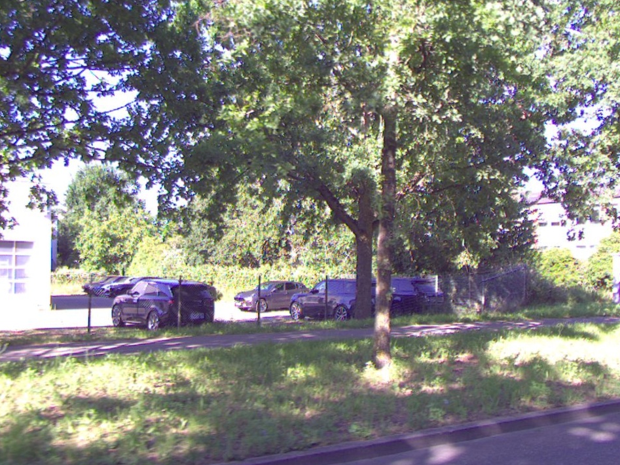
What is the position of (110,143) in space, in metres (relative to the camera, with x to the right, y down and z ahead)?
(-4.73, -2.03, 14.96)

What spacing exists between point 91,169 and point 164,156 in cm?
6166

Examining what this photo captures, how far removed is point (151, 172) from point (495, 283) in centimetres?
2088

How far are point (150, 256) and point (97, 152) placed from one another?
4505cm

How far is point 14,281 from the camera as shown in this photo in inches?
1327

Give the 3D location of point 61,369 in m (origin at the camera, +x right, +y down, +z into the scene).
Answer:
(-3.17, 1.68, 7.93)

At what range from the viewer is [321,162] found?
1822 centimetres

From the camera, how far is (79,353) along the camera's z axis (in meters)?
9.32

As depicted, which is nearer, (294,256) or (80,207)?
(294,256)

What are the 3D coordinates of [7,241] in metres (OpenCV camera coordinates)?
(-18.05, 0.51, 36.96)

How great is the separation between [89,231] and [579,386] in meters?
57.1

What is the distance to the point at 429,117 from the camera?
9109 millimetres

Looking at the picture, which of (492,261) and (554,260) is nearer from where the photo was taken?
(492,261)

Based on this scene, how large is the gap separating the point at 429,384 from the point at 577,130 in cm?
1335

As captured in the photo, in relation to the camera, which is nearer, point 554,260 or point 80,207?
point 554,260

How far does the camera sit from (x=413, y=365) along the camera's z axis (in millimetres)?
9493

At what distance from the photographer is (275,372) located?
8551 mm

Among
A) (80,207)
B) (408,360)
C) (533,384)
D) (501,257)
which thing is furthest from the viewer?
(80,207)

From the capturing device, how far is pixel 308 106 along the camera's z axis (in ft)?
28.8

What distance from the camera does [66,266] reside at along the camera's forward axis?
58650 mm

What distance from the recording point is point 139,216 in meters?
63.7

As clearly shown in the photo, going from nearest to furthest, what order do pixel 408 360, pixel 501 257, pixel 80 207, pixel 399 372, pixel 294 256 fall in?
1. pixel 399 372
2. pixel 408 360
3. pixel 501 257
4. pixel 294 256
5. pixel 80 207

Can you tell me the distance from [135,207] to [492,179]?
5654 centimetres
